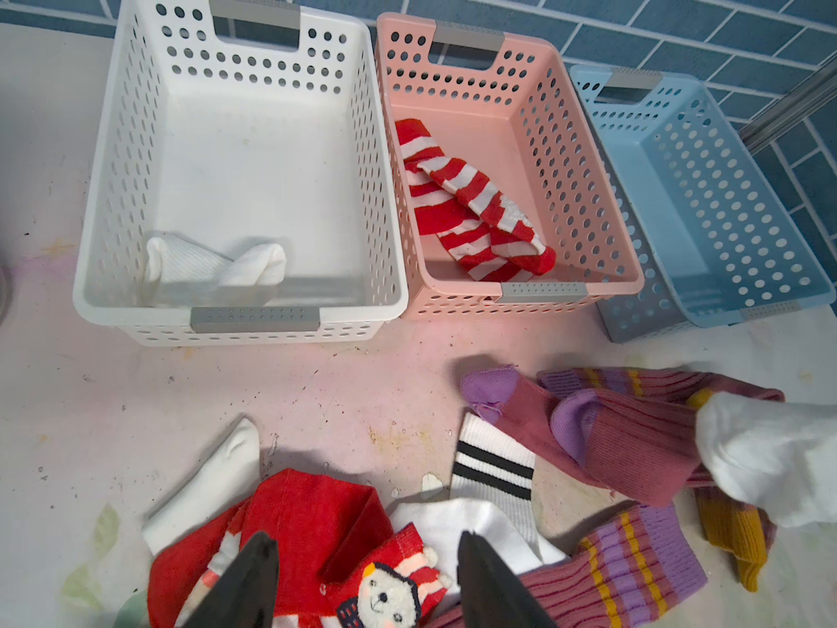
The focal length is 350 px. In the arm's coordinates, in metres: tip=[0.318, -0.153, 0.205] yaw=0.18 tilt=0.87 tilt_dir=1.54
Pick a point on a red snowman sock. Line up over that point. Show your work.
Red snowman sock: pixel (312, 505)
Spot straight below the gripper: (314, 504)
Offset right in the picture: about -0.001 m
Offset up in the picture: about -0.001 m
Picture right, in the arm's axes = (cos(yaw), sin(yaw)) = (cos(0.18), sin(0.18)) = (0.984, 0.179)
Picture up, in the arm's axes = (-sin(yaw), cos(yaw)) = (-0.179, 0.984)
Move = offset right * picture right + offset up * picture up = -0.001 * (0.984, 0.179) + (-0.001) * (-0.179, 0.984) = (-0.001, -0.001) m
New position = tip + move = (0.318, -0.153) + (-0.001, -0.001) = (0.317, -0.154) m
Distance to move = sqrt((-0.001)^2 + (-0.001)^2) = 0.001 m
Lined up before the move (within 0.02 m)? 0.001 < 0.02, so yes
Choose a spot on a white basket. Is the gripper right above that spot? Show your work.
White basket: pixel (95, 217)
Spot straight below the gripper: (314, 504)
Offset right in the picture: about -0.152 m
Offset up in the picture: about 0.163 m
Picture right, in the arm's axes = (cos(yaw), sin(yaw)) = (cos(0.18), sin(0.18)) = (0.984, 0.179)
Picture up, in the arm's axes = (-sin(yaw), cos(yaw)) = (-0.179, 0.984)
Move = offset right * picture right + offset up * picture up = -0.152 * (0.984, 0.179) + 0.163 * (-0.179, 0.984) = (-0.179, 0.133) m
New position = tip + move = (0.318, -0.153) + (-0.179, 0.133) = (0.139, -0.020) m
Distance to move = sqrt((-0.179)^2 + 0.133^2) = 0.223 m
Lined up (within 0.02 m)? 0.223 >= 0.02, so no
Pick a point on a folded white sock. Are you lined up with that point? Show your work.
Folded white sock: pixel (209, 266)
Spot straight below the gripper: (314, 504)
Offset right in the picture: about -0.096 m
Offset up in the picture: about 0.174 m
Picture right, in the arm's axes = (cos(yaw), sin(yaw)) = (cos(0.18), sin(0.18)) = (0.984, 0.179)
Picture up, in the arm's axes = (-sin(yaw), cos(yaw)) = (-0.179, 0.984)
Move = offset right * picture right + offset up * picture up = -0.096 * (0.984, 0.179) + 0.174 * (-0.179, 0.984) = (-0.126, 0.154) m
New position = tip + move = (0.318, -0.153) + (-0.126, 0.154) = (0.192, 0.001) m
Distance to move = sqrt((-0.126)^2 + 0.154^2) = 0.199 m
Lined up (within 0.02 m)? 0.199 >= 0.02, so no
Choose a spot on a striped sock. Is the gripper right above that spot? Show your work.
Striped sock: pixel (465, 201)
Spot straight below the gripper: (314, 504)
Offset right in the picture: about 0.126 m
Offset up in the picture: about 0.242 m
Picture right, in the arm's axes = (cos(yaw), sin(yaw)) = (cos(0.18), sin(0.18)) = (0.984, 0.179)
Picture up, in the arm's axes = (-sin(yaw), cos(yaw)) = (-0.179, 0.984)
Move = offset right * picture right + offset up * picture up = 0.126 * (0.984, 0.179) + 0.242 * (-0.179, 0.984) = (0.081, 0.261) m
New position = tip + move = (0.318, -0.153) + (0.081, 0.261) = (0.399, 0.108) m
Distance to move = sqrt(0.081^2 + 0.261^2) = 0.273 m
Lined up (within 0.02 m)? 0.273 >= 0.02, so no
